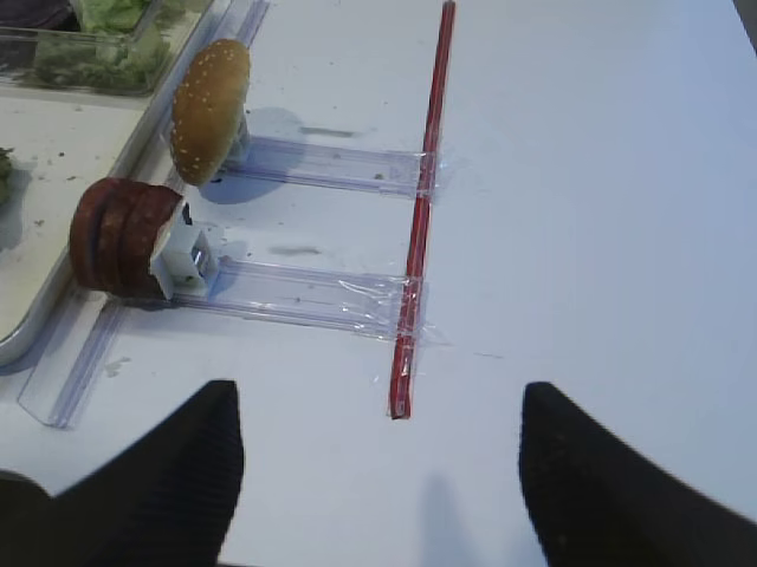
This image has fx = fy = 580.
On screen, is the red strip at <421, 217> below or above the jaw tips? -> above
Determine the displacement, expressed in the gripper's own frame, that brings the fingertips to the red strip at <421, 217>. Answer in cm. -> right by 2.8 cm / down by 3.6 cm / forward by 26.4 cm
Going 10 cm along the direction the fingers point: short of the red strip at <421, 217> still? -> yes
